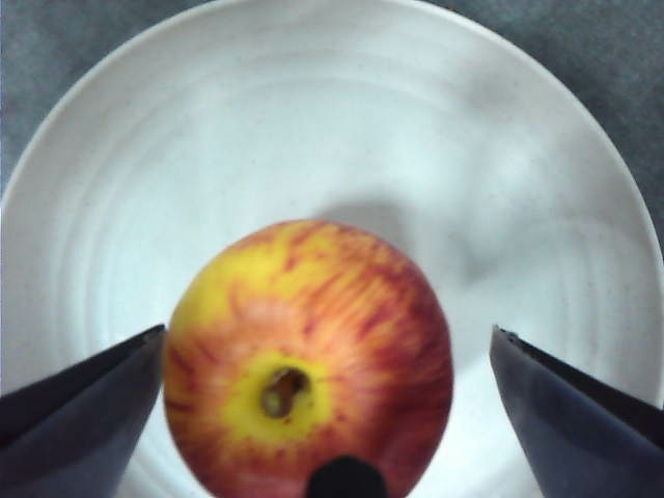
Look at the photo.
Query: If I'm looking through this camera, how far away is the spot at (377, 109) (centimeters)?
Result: 14.6
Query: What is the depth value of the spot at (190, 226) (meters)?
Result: 0.159
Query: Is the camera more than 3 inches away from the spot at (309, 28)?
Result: yes
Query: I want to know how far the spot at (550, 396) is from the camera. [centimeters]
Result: 9.6
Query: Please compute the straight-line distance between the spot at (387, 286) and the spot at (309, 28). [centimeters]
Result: 8.6
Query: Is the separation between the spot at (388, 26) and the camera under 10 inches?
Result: yes
